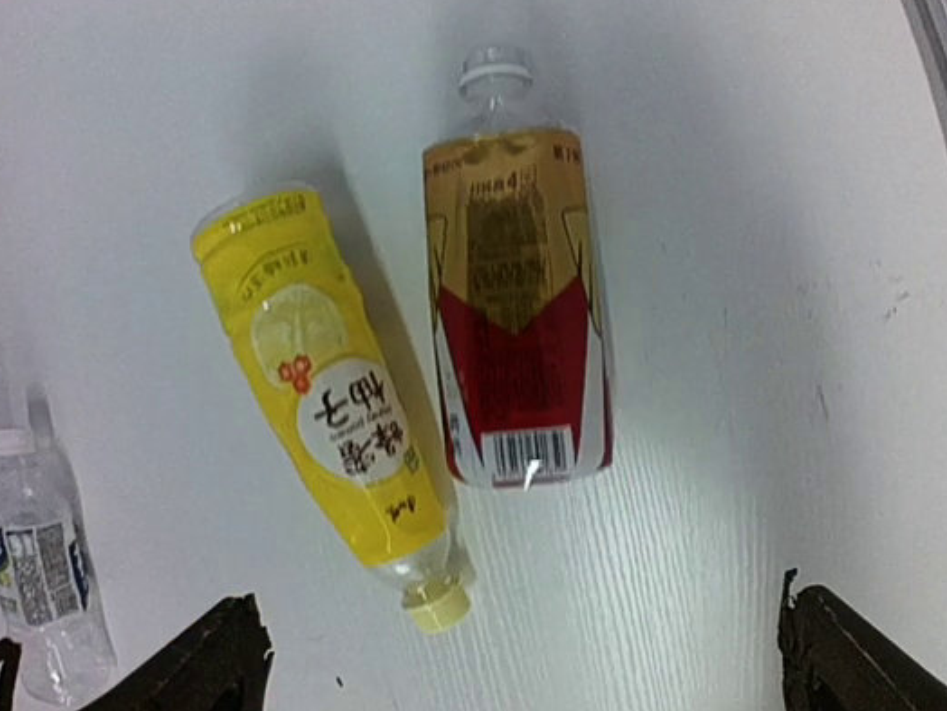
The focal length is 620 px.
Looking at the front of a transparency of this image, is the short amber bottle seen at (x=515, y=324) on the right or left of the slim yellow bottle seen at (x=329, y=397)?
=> right
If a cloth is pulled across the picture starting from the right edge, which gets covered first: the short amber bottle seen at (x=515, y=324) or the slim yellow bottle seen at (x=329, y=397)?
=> the short amber bottle
